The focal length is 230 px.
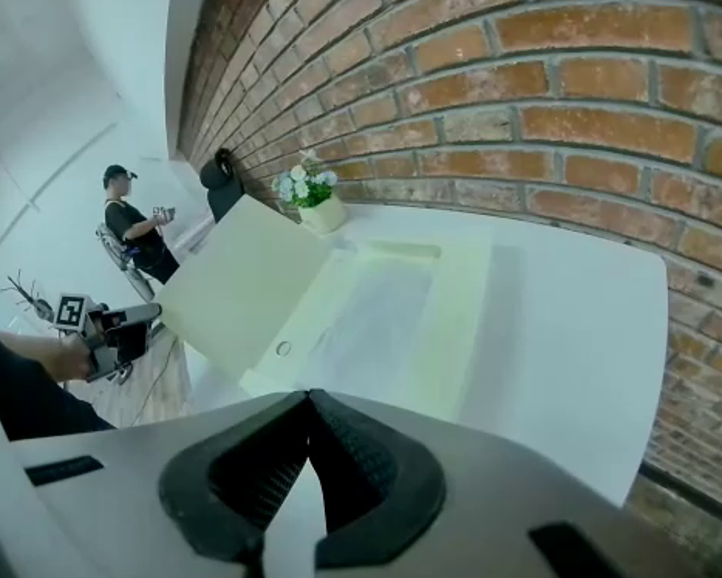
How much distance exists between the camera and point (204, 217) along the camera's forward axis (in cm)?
175.4

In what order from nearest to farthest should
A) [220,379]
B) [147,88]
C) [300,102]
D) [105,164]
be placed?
[220,379]
[300,102]
[147,88]
[105,164]

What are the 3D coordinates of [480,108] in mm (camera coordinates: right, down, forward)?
(185, -255, 283)

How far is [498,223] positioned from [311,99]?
0.48 m

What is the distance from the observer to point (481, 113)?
28.7 cm

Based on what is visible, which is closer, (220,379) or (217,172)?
(220,379)

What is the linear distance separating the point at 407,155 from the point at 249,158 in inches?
31.59

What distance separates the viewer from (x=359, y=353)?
0.33m

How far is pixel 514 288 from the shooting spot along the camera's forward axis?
300 mm

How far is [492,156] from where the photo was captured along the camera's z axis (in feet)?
1.08

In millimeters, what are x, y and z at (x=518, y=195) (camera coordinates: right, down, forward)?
(261, -146, 346)

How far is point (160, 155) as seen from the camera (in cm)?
160.6

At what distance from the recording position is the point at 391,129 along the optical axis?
40.2 centimetres

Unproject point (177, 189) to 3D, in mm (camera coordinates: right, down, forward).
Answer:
(-1877, -1059, 1837)

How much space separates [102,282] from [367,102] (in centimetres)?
293.3

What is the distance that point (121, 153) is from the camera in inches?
52.45

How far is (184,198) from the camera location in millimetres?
1916

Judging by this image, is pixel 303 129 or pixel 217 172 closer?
pixel 303 129

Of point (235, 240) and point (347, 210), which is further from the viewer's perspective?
point (347, 210)

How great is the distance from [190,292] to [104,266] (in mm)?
2573

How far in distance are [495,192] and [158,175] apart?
278.2cm

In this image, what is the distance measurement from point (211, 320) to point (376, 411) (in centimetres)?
39.3

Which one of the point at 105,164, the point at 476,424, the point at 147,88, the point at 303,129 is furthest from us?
the point at 105,164
